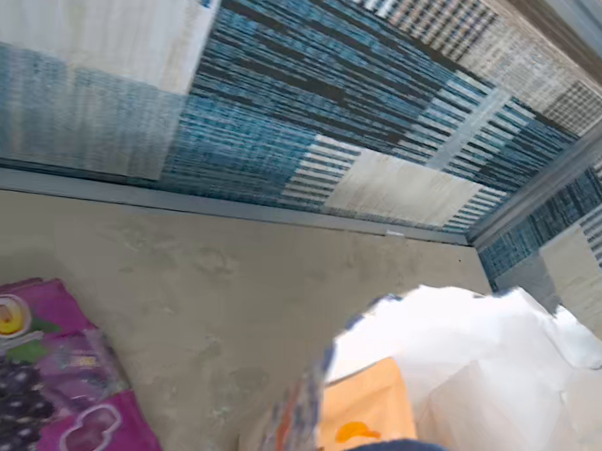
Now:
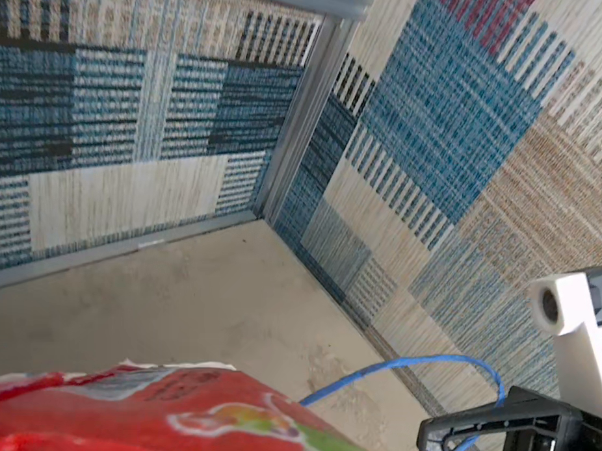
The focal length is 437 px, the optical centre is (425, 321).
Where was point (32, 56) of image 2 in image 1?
[432, 65]
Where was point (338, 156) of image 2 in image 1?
[572, 221]
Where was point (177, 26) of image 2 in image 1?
[526, 76]
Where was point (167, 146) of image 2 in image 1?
[453, 162]
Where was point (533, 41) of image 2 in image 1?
out of view
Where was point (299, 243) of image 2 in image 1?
[494, 280]
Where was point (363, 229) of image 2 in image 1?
[569, 293]
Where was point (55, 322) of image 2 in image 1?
[328, 270]
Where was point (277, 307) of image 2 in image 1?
hidden
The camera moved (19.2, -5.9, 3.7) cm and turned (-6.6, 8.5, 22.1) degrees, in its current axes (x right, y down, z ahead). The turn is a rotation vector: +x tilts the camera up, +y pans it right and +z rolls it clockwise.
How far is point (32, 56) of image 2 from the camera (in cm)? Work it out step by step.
Match in image 1: (432, 65)
Lens distortion: small, but non-square pixels can throw off triangulation
Depth ≈ 40.1 cm
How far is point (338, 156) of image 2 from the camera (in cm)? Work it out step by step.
Match in image 1: (572, 221)
Lens distortion: small, but non-square pixels can throw off triangulation
Depth ≈ 71.7 cm
